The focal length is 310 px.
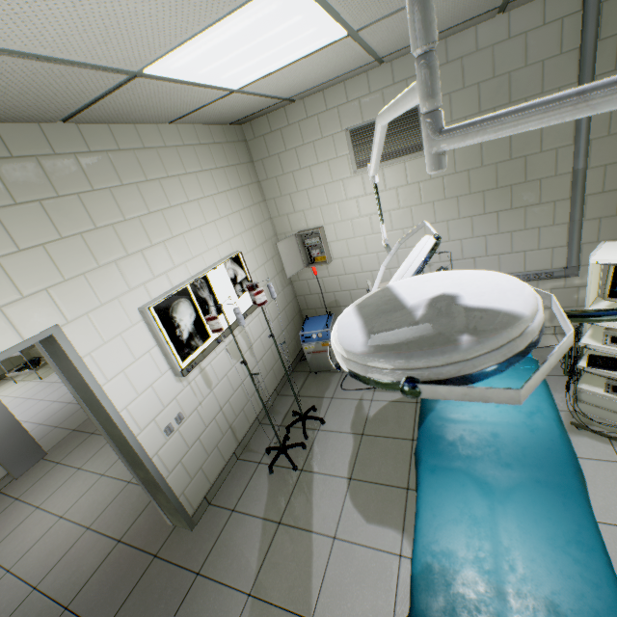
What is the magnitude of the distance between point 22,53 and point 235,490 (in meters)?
3.36

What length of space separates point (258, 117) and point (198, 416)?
11.5ft

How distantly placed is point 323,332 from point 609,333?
8.67 feet

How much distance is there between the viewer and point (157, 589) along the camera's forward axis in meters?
2.42

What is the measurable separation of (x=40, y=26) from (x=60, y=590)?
12.8 ft

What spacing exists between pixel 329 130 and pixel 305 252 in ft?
5.03

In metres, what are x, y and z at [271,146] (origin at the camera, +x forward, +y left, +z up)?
(3.92, 0.47, 2.06)

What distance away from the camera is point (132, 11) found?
1.19 metres

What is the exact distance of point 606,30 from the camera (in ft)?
8.24

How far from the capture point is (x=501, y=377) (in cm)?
221

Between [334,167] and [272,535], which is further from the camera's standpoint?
[334,167]

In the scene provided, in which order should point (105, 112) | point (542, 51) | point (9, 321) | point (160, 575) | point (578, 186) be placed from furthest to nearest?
1. point (578, 186)
2. point (542, 51)
3. point (160, 575)
4. point (105, 112)
5. point (9, 321)

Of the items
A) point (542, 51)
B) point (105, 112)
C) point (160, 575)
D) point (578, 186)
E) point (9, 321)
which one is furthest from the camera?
point (578, 186)

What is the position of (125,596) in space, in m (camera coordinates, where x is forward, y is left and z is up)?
(2.44, 1.44, -2.27)

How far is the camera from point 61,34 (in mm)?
1201

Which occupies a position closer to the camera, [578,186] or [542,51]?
[542,51]

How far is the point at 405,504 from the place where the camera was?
2.47 metres

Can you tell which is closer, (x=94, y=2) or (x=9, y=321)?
(x=94, y=2)

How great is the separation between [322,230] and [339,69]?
68.5 inches

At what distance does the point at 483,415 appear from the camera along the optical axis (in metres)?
1.96

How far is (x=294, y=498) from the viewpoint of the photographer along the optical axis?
2.78m

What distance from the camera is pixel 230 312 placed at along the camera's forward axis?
3.33 meters

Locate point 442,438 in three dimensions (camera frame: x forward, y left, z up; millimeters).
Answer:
(1899, -828, -798)
